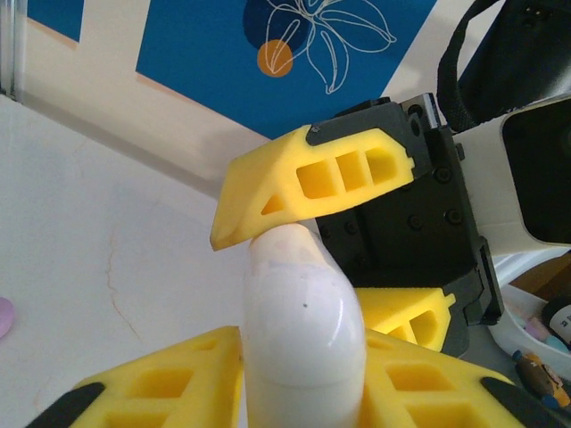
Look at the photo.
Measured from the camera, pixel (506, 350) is 25.2 inches away.
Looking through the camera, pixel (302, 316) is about 2.3 inches away.
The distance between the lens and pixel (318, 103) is 24.5 inches.
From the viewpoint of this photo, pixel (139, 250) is 19.1 inches away.
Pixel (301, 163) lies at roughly 3.7 inches from the camera.
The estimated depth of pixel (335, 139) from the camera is 3.9 inches.
